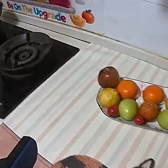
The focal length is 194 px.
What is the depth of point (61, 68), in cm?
68.6
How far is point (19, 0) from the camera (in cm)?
88.6
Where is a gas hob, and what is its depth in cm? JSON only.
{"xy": [14, 61], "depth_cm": 68.5}
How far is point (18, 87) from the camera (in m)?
0.618
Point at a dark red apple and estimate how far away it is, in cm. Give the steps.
Location: (108, 77)
Edges: (97, 77), (120, 77)
Size in the image = 120 - 97 = 23 px
Actual size ≈ 6.6 cm
Distance from the camera = focal length * actual size / size in the image = 194 * 6.6 / 23 = 55.7 cm
